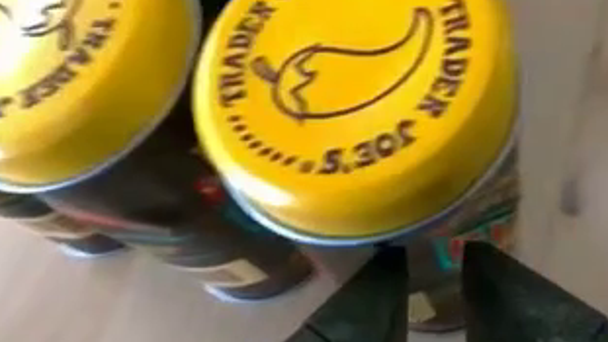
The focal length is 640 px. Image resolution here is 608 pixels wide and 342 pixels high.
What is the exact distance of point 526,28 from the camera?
20.4 cm

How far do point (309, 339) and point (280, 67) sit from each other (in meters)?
0.039

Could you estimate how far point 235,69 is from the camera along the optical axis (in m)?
0.093

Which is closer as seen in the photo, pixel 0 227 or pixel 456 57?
pixel 456 57

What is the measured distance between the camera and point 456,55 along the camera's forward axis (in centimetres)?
8.3

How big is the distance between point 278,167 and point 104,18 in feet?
0.136

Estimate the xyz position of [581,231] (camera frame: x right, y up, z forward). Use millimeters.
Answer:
(99, -22, 215)

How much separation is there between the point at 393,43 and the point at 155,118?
0.042 metres

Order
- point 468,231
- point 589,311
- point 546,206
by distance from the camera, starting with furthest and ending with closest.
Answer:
point 546,206 → point 468,231 → point 589,311

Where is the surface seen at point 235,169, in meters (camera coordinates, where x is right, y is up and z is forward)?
(-0.009, 0.000, 0.088)

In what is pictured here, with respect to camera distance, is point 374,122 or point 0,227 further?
point 0,227

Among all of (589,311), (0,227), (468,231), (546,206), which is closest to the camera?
(589,311)

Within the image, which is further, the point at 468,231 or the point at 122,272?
the point at 122,272

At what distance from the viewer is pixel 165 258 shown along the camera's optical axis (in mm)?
153

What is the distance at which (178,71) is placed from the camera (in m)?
0.106

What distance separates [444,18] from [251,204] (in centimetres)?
3.7

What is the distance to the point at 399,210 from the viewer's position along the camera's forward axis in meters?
0.082

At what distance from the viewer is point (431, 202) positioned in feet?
0.270

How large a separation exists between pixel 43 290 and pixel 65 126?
14.0 centimetres

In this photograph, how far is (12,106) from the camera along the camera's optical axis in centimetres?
10.2

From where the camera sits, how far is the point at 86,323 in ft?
0.696

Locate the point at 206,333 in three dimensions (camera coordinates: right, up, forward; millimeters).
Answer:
(-29, -49, 198)

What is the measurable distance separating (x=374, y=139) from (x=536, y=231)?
4.54 inches
